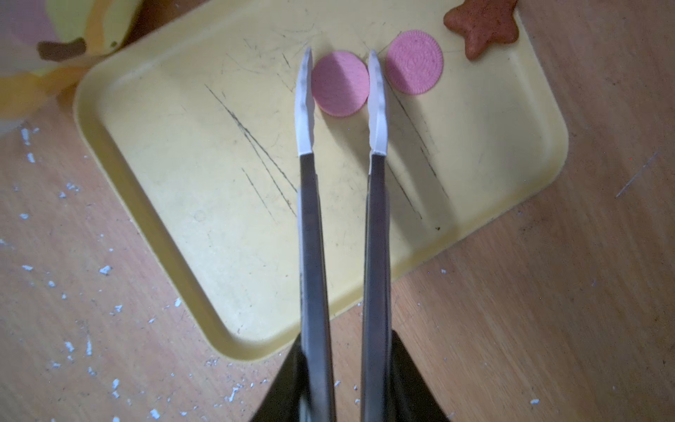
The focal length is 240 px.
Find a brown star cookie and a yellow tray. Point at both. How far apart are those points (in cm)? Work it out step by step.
Brown star cookie: pixel (482, 25), depth: about 16.8 cm
Yellow tray: pixel (219, 190), depth: about 17.4 cm
Difference across the image: about 21.9 cm
Depth difference = 17.4 - 16.8 = 0.6 cm
Straight-line distance = sqrt(difference across the image^2 + depth difference^2) = sqrt(21.9^2 + 0.6^2) = 21.9 cm
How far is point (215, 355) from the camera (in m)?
0.183
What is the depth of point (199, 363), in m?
0.183
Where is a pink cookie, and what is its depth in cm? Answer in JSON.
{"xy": [340, 83], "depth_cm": 16.9}
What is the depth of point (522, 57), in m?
0.181
